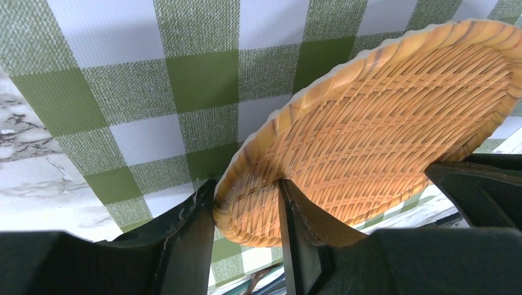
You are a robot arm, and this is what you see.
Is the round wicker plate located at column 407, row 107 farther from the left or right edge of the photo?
left

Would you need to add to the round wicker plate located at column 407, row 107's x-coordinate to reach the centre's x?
no

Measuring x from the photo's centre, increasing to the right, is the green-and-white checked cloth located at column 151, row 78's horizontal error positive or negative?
negative

